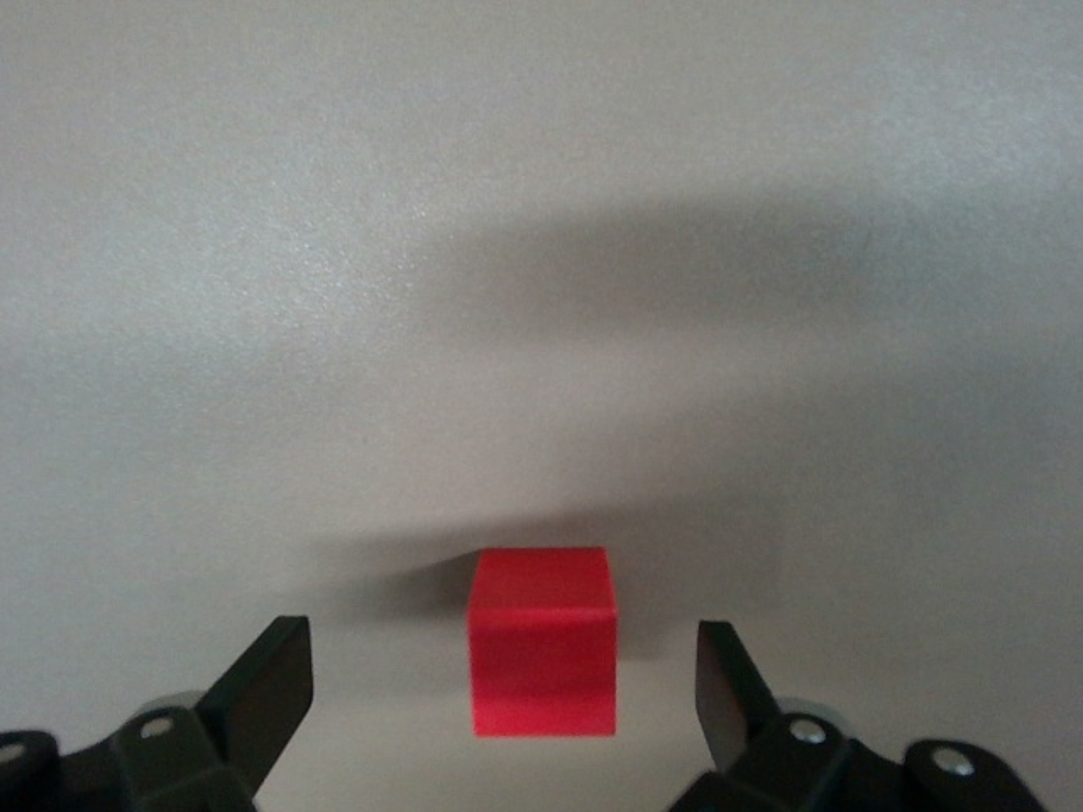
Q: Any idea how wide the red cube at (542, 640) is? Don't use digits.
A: three centimetres
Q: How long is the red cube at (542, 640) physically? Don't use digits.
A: four centimetres
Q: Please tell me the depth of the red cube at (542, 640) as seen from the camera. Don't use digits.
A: fourteen centimetres
